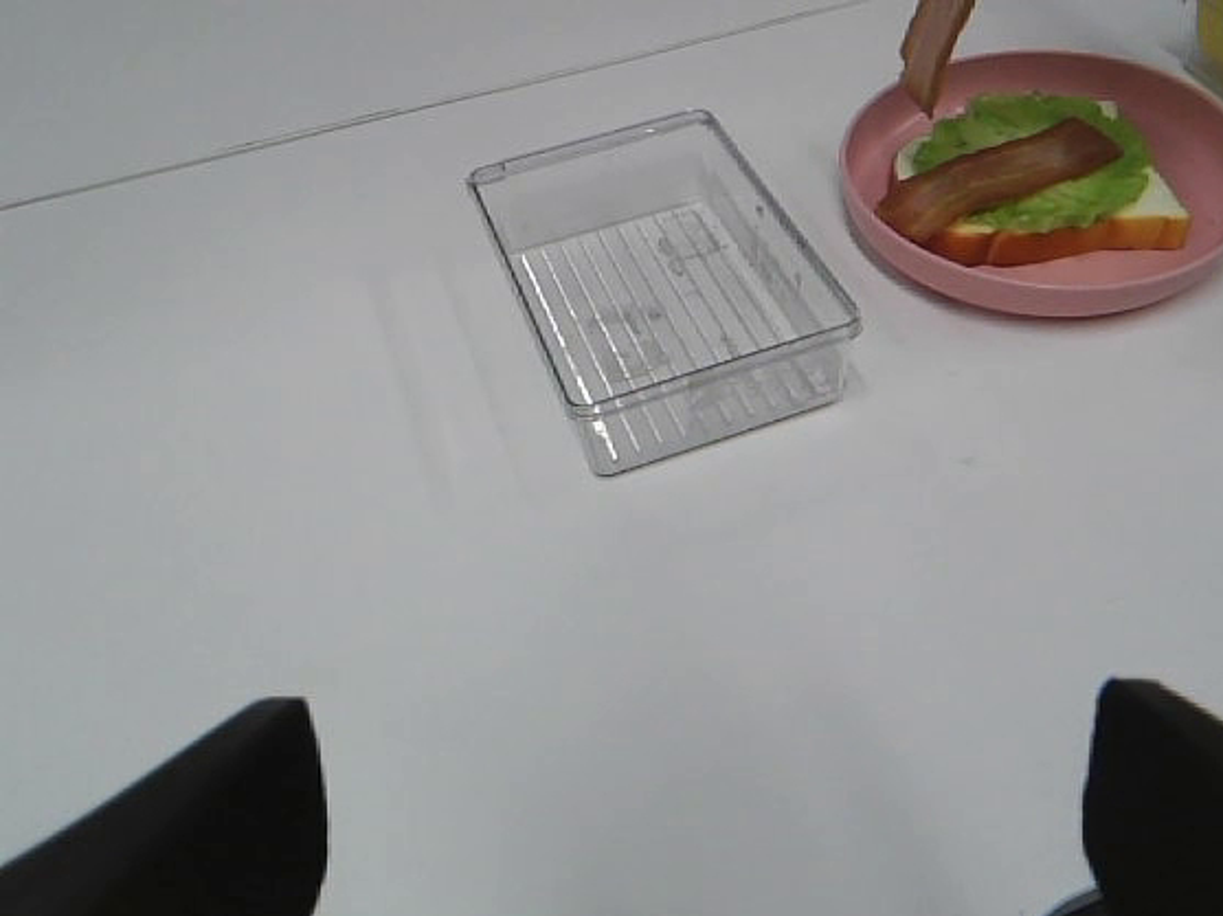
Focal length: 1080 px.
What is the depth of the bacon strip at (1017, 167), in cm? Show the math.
Physical span ≈ 12.2 cm
Endpoints: (885, 223), (1100, 133)
Apparent span = √((1100 − 885)² + (223 − 133)²) = 233 px
Distance = focal length × physical span / apparent span = 1080 × 12.2 / 233 = 56.5 cm
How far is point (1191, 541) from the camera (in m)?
0.437
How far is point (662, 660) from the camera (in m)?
0.415
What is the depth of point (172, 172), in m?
0.654
